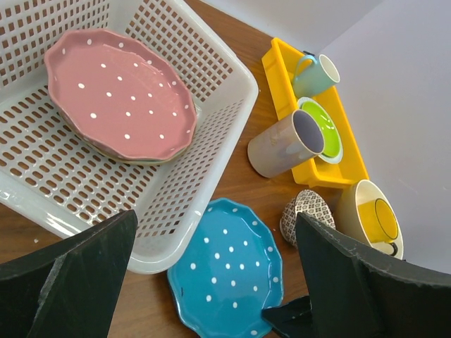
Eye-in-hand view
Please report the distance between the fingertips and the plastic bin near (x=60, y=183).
9.1 inches.
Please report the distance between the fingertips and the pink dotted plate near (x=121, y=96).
10.8 inches.
